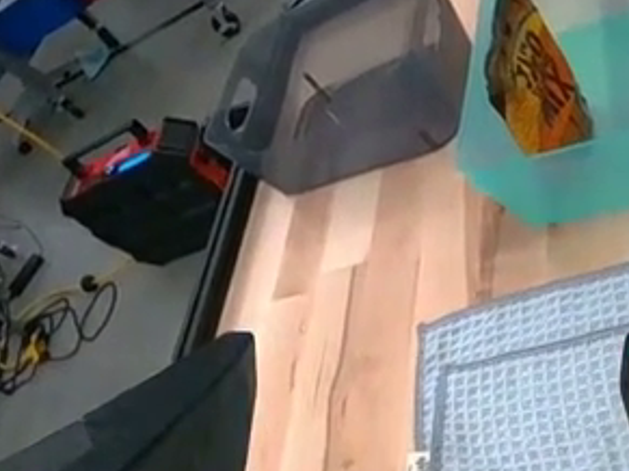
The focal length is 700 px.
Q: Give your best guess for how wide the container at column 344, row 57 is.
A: 21 cm
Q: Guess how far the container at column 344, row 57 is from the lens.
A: 63 cm
